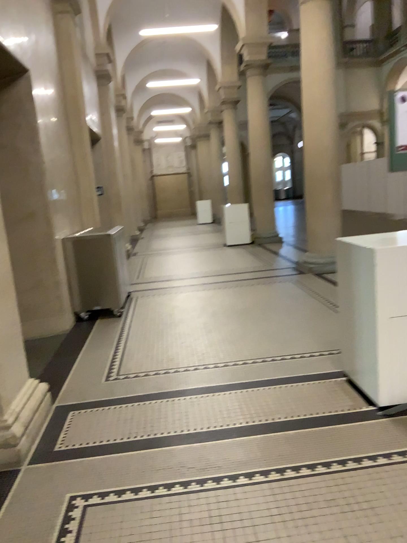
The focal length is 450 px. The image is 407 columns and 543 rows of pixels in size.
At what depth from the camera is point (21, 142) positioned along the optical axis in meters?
4.57

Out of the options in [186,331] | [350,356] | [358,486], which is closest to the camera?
[358,486]

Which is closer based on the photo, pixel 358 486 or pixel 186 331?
pixel 358 486

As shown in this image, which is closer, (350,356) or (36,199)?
(350,356)

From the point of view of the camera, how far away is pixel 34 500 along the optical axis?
86.2 inches

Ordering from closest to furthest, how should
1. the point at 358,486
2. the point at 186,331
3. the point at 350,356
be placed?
1. the point at 358,486
2. the point at 350,356
3. the point at 186,331

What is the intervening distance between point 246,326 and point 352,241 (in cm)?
187

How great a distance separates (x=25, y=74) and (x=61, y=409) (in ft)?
11.2

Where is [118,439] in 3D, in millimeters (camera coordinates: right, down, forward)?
(-503, 993, 2664)

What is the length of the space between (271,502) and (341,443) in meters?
0.57

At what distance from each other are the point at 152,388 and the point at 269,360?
0.97 meters

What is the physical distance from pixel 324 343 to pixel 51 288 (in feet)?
9.67

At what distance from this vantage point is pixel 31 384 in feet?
9.75

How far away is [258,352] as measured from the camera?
3.85m

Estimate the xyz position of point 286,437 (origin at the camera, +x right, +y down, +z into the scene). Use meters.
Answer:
(0.45, 0.91, 2.47)

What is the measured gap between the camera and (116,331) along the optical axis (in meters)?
4.75

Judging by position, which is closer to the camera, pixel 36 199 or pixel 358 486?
pixel 358 486

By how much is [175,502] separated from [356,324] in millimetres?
1590

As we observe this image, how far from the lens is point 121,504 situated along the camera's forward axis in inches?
83.0

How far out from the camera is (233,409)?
291 centimetres

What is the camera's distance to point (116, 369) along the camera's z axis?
12.3ft

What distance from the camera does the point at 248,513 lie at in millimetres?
1990

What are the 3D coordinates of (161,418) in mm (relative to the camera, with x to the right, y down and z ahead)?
(-274, 937, 2873)
